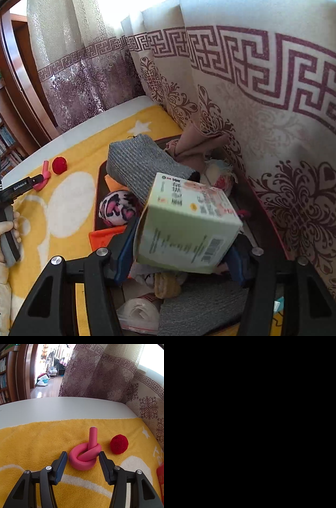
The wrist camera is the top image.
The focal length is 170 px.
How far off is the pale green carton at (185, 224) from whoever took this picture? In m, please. About 0.077 m.
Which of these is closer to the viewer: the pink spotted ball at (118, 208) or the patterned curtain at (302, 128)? The patterned curtain.
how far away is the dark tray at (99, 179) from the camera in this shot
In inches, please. About 8.8 in.
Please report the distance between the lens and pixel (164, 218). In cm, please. About 7.7 cm.
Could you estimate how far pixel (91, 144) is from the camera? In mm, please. About 398 mm.
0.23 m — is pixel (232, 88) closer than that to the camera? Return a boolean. True
